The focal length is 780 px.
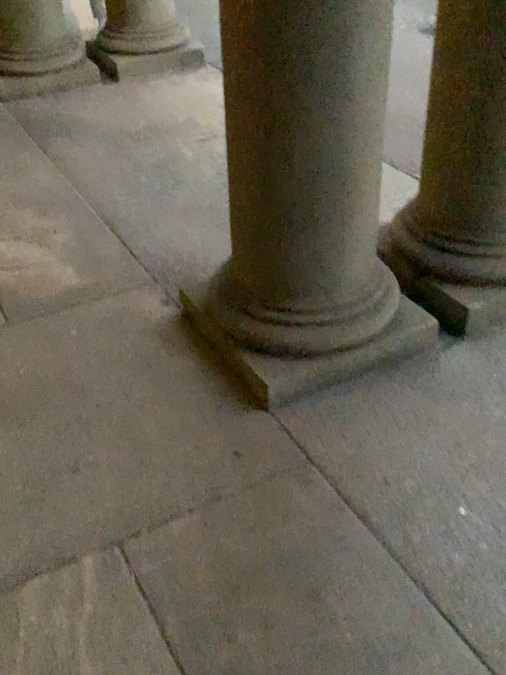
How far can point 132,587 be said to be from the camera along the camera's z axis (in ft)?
5.43

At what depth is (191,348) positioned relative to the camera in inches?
92.3

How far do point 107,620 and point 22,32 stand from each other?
3.56 metres

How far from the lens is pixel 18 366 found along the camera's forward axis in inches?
90.0

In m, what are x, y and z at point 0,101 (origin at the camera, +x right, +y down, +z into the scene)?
(-1.39, -1.29, 4.24)

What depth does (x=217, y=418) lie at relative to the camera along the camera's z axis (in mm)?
2091

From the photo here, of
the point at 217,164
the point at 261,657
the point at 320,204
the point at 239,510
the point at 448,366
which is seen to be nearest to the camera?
the point at 261,657

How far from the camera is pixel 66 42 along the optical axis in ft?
14.4

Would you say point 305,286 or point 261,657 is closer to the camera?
point 261,657

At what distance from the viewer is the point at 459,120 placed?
2.23 metres

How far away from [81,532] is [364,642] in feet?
2.19

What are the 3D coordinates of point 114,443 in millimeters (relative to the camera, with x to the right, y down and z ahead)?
(-357, 273, 2014)

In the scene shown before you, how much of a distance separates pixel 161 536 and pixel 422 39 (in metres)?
1.53

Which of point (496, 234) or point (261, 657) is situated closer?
point (261, 657)

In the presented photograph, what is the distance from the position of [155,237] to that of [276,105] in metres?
1.18

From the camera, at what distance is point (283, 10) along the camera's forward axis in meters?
1.70

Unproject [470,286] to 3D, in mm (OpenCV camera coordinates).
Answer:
(666, -159, 2401)

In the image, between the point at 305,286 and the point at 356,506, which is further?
the point at 305,286

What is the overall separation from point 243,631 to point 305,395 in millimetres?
736

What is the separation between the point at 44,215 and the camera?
3099 millimetres

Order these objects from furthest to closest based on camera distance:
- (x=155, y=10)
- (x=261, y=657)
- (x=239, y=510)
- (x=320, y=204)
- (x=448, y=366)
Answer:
(x=155, y=10) → (x=448, y=366) → (x=320, y=204) → (x=239, y=510) → (x=261, y=657)

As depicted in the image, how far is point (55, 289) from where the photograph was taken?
263 cm

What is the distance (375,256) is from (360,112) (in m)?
0.53
